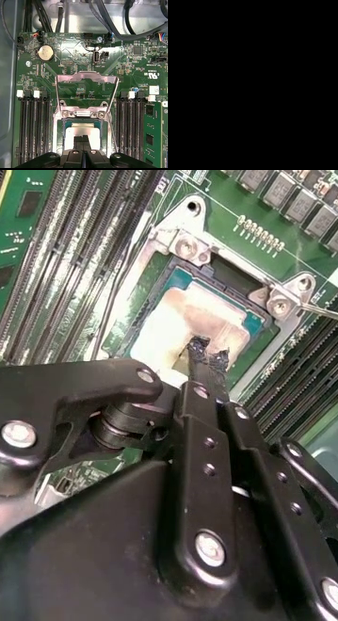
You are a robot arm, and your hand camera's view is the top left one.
Q: Kindly provide the distance between the surface at [121, 106] and the green memory stick at [149, 134]. Answer in centimetres.
A: 4.5
Q: Could you figure out which of the surface at [0, 131] and the surface at [121, 106] is farther away?
A: surface at [121, 106]
Q: How far off is the green memory stick at [149, 134] from whoever took this picture, in centimetres?
A: 17.0
Q: Could you estimate how far the surface at [93, 142] is from the camera, in centimetres?
A: 16.9
